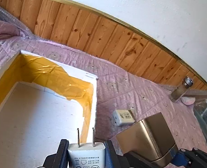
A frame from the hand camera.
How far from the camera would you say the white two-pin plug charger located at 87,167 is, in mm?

98 millimeters

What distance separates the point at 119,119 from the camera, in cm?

44.3 centimeters

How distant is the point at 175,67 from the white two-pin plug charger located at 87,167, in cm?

85.0 centimeters

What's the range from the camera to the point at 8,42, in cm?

50.7 centimeters

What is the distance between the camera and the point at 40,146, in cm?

28.1 centimeters

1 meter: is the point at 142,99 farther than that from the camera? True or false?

false

